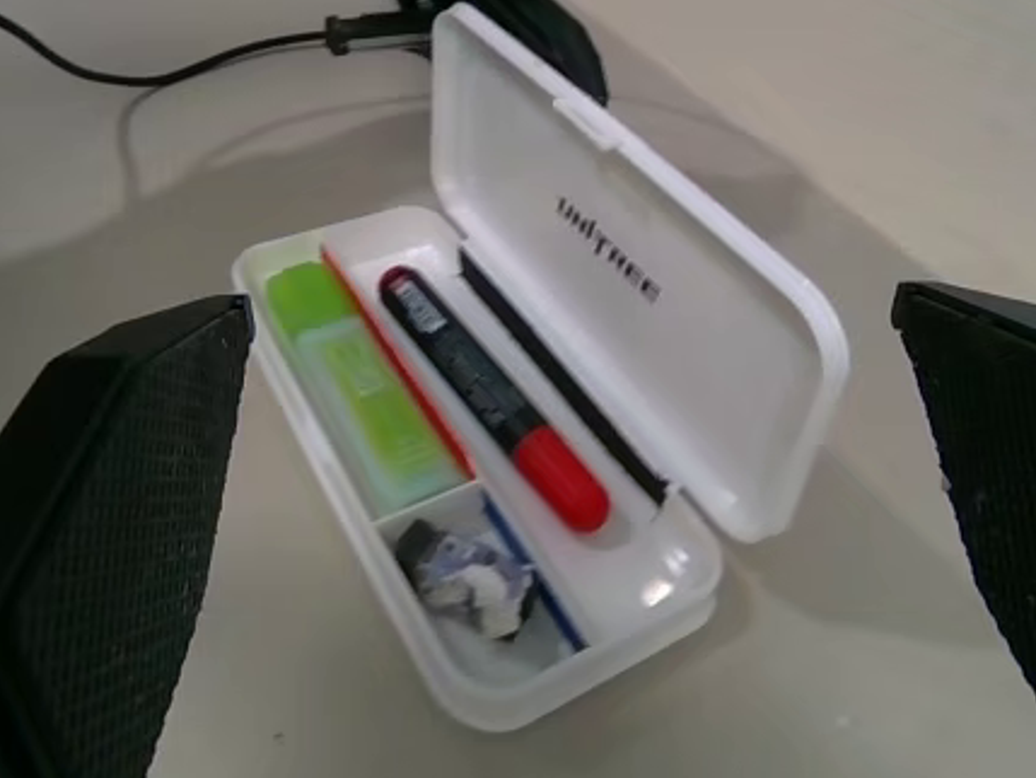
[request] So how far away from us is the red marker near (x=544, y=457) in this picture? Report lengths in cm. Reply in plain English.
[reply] The distance between the lens and the red marker near (x=544, y=457) is 28.0 centimetres.
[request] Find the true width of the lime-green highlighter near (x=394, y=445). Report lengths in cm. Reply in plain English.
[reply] The estimated width of the lime-green highlighter near (x=394, y=445) is 2.5 centimetres.
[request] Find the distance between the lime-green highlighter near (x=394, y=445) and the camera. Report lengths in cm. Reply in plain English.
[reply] The camera is separated from the lime-green highlighter near (x=394, y=445) by 28.1 centimetres.
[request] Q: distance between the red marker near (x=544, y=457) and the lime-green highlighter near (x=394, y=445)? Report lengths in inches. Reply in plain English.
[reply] A string stretched from the red marker near (x=544, y=457) to the lime-green highlighter near (x=394, y=445) would measure 1.7 inches.
